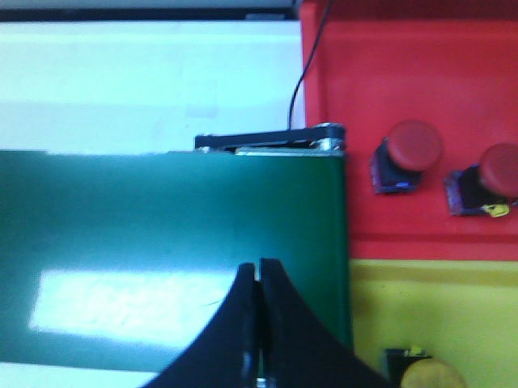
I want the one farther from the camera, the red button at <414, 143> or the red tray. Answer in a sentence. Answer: My answer is the red tray.
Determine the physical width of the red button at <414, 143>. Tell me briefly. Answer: About 36 mm, judging by the image.
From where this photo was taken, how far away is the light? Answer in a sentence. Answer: It's roughly 260 mm from the lens.
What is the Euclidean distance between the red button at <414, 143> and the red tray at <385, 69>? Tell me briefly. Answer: Approximately 133 mm.
